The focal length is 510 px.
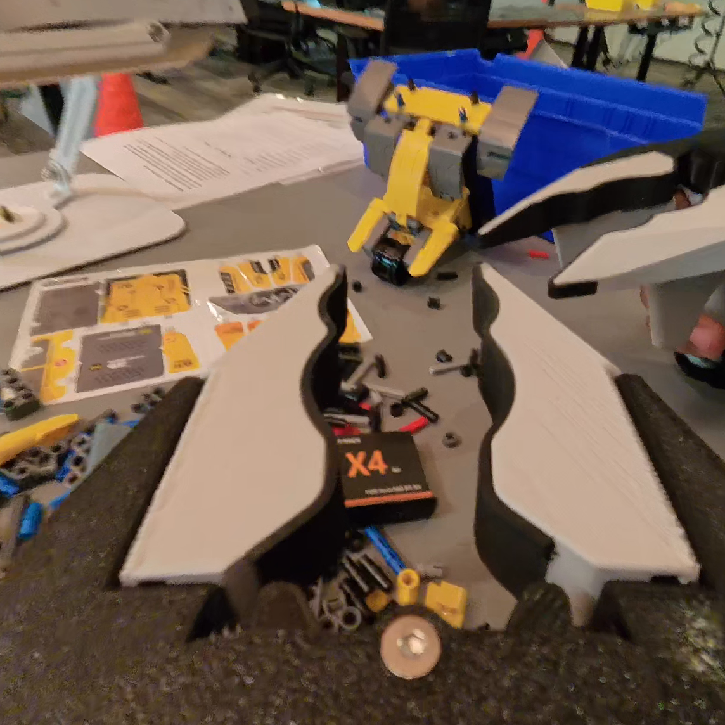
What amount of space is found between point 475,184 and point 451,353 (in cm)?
14.5

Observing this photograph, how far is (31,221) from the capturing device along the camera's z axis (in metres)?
0.399

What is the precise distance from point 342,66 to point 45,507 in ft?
8.219

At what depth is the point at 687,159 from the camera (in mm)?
215

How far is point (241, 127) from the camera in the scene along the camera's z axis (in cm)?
63.3

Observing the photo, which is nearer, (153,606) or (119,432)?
(153,606)

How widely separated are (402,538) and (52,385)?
0.197 m

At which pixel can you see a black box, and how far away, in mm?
[384,474], 222 mm

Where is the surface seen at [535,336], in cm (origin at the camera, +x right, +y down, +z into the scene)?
(3.6, -0.6, 10.1)

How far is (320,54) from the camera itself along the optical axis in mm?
4627

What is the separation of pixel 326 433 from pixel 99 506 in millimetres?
32

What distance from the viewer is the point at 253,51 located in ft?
12.821

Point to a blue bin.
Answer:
(582, 108)

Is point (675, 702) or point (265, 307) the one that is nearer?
point (675, 702)

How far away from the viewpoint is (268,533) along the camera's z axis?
0.231ft

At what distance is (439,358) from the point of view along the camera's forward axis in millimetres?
295

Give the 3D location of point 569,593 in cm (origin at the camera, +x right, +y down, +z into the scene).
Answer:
(2.7, 2.9, 6.5)

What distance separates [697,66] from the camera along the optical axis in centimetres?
420.4
